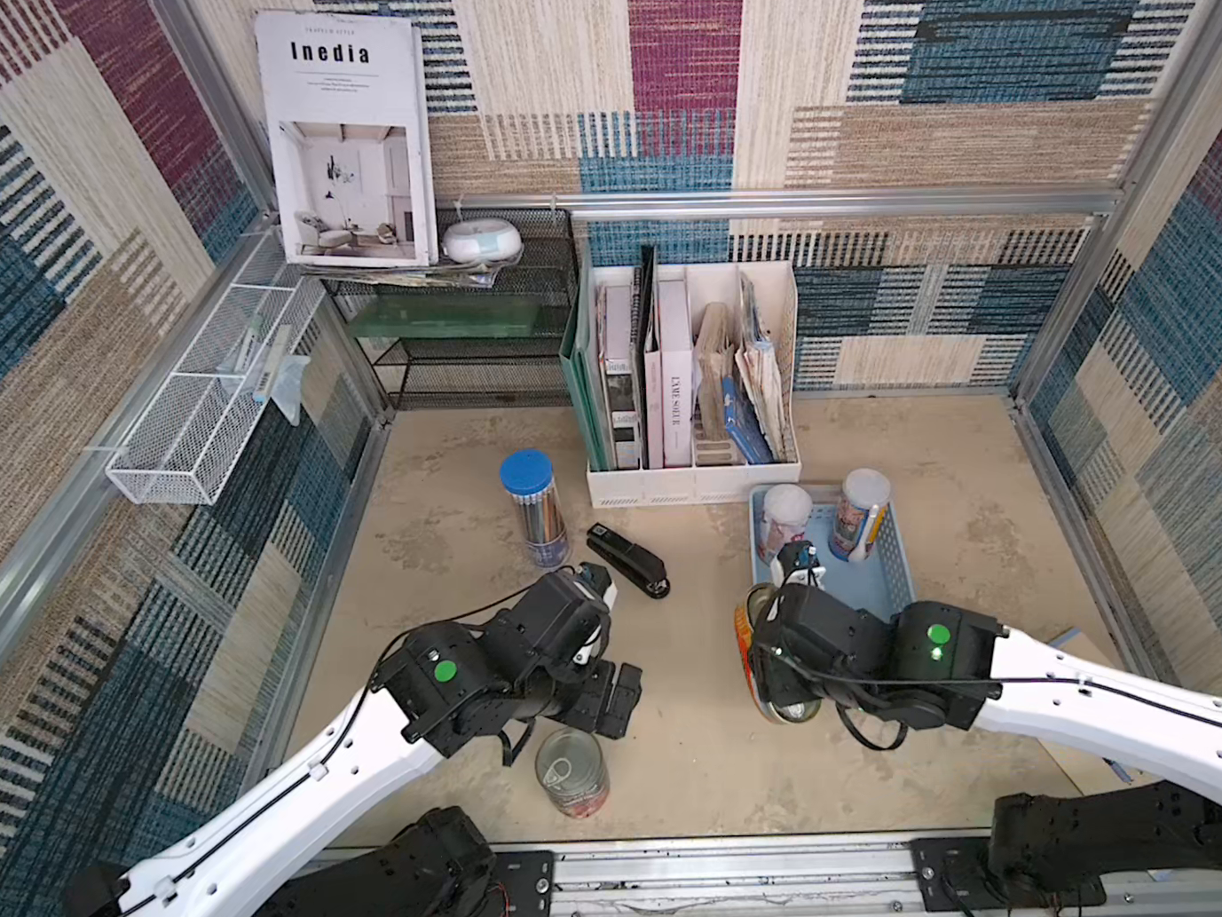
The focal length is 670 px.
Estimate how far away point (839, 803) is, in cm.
80.6
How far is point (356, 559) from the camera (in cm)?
102.7
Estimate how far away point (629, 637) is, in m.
0.979
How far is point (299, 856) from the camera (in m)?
0.429
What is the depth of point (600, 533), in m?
1.007
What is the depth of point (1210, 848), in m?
0.477
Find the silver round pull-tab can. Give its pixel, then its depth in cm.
(570, 764), 73.5 cm
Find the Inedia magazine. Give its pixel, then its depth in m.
(355, 180), 0.798 m
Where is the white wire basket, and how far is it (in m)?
(221, 389), 0.766 m
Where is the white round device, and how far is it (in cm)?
(474, 240), 87.4 cm
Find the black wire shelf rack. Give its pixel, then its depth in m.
(453, 335), 0.994 m
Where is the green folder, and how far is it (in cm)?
(581, 348), 84.7 cm
